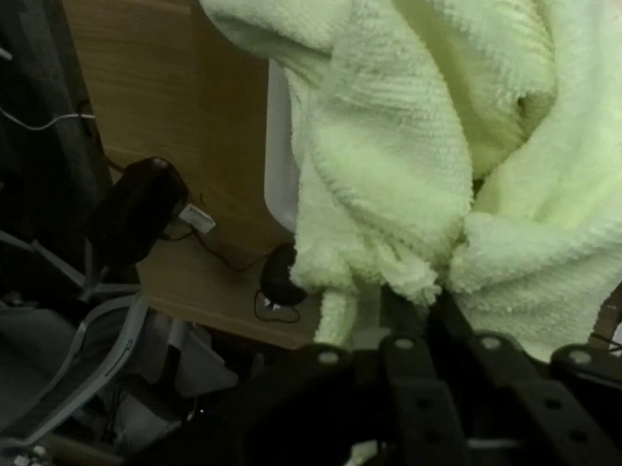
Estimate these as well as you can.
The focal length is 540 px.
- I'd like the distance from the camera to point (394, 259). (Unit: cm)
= 15.7
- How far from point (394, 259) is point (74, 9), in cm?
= 80.2
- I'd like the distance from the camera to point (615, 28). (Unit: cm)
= 14.7
